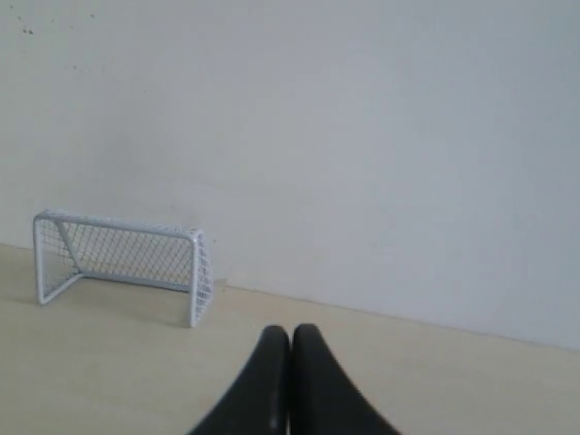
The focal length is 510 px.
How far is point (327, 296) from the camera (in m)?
0.704
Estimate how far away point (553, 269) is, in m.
0.623
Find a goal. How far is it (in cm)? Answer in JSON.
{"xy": [76, 247], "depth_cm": 68.8}
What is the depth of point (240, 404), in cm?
8.1
